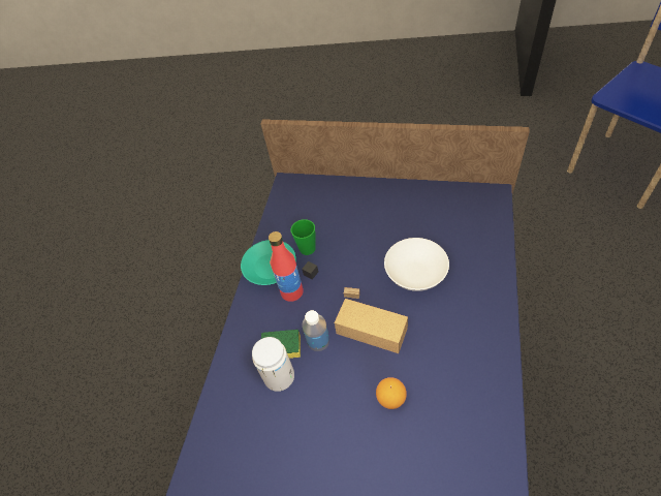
The camera sees the bowl located at (416,264) at a depth of 1.297 meters.
Looking at pixel (303,249) and the box located at (371,326), the one further back is pixel (303,249).
The camera depth at pixel (285,272) is 1.170 meters.
Looking through the camera, the jar located at (273,364) is about 1.021 meters away.
As far as I can tell, the bottle located at (315,331) is 1.108 meters from the camera.
